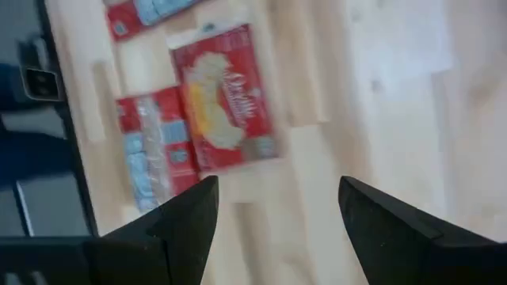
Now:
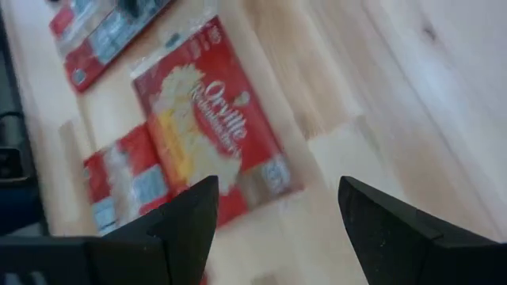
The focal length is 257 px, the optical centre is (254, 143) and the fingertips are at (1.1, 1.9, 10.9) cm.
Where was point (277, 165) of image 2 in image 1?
[268, 139]
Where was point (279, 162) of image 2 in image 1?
[269, 138]
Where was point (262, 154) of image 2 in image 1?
[260, 131]
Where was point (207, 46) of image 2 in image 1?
[236, 44]
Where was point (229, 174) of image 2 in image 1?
[235, 138]
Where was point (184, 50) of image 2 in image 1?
[218, 41]
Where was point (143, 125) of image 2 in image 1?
[176, 87]
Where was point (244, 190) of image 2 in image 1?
[243, 150]
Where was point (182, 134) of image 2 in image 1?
[206, 103]
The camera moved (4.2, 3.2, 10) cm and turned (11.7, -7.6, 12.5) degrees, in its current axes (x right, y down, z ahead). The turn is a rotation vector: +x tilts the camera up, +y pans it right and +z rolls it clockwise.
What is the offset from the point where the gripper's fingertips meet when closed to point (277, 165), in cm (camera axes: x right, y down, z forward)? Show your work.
Same point in image 1: (268, 139)
Lens distortion: small
Without the rotation = (268, 139) rotated by (-11.7, 7.6, -12.5) degrees = (308, 185)
Parallax in x = 308 - 277 = 31 px
Pixels from centre = 308 - 254 = 54 px
Depth = (focal length × move right - pixels from centre × move ahead) / parallax = (257 × 4.2 - 54 × 10) / 31 = (1079.4 - 540) / 31 = 539.4 / 31 = 17.4 cm
Right of the camera = (x - centre x) × depth / focal length = (277 - 254) × 17.4 / 257 = 1.6 cm
Down from the camera = (y - centre y) × depth / focal length = (165 - 143) × 17.4 / 257 = 1.5 cm
Offset = (right, down, depth) - fingertips = (1.6, 1.5, 17.4) - (1.1, 1.9, 10.9) = (0.5, -0.4, 6.5) cm
Is that point where the fingertips would close? no
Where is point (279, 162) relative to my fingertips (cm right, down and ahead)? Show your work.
Same point in image 1: (269, 138)
Lens distortion: small
Without the rotation = (269, 138) rotated by (-11.7, 7.6, -12.5) degrees = (308, 184)
Parallax in x = 308 - 279 = 29 px
Pixels from centre = 308 - 254 = 54 px
Depth = (focal length × move right - pixels from centre × move ahead) / parallax = (257 × 4.2 - 54 × 10) / 29 = (1079.4 - 540) / 29 = 539.4 / 29 = 18.6 cm
Right of the camera = (x - centre x) × depth / focal length = (279 - 254) × 18.6 / 257 = 1.8 cm
Down from the camera = (y - centre y) × depth / focal length = (162 - 143) × 18.6 / 257 = 1.4 cm
Offset = (right, down, depth) - fingertips = (1.8, 1.4, 18.6) - (1.1, 1.9, 10.9) = (0.7, -0.5, 7.7) cm
Is that point where the fingertips would close? no
